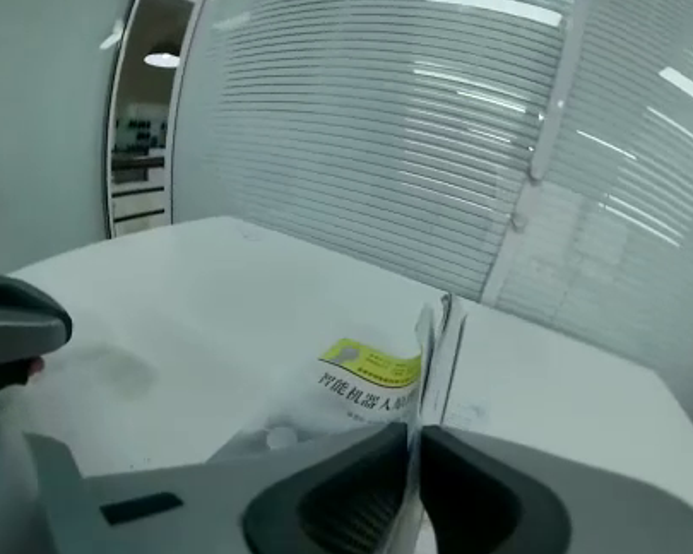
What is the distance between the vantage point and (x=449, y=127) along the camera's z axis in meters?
0.43

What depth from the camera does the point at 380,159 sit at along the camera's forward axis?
0.52 metres

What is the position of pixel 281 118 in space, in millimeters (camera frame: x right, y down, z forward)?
(-171, -383, 598)

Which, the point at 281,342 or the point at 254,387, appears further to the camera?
the point at 281,342

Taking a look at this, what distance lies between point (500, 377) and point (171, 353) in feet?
1.26

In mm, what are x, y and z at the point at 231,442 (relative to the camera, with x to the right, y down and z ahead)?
(-92, 120, 172)

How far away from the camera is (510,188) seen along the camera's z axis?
0.41m

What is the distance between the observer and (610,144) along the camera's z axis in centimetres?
28.7

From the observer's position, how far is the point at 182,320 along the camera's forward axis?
0.30 metres

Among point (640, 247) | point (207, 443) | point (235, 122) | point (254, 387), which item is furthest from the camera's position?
point (235, 122)

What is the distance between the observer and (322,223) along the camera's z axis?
62.0 cm

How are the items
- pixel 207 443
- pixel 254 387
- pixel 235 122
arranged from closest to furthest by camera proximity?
pixel 207 443, pixel 254 387, pixel 235 122

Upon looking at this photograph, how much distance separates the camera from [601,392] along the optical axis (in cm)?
24.6

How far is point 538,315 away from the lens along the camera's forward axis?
43.1 cm

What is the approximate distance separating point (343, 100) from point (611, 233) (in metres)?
0.61

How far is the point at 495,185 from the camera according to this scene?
1.377ft

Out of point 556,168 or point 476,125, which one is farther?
point 476,125

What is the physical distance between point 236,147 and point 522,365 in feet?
2.73

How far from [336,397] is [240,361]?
0.375ft

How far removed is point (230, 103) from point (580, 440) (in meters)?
1.01

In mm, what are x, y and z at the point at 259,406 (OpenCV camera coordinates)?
(-80, 110, 213)

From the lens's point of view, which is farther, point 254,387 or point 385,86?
point 385,86

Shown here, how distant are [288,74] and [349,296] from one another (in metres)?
0.56
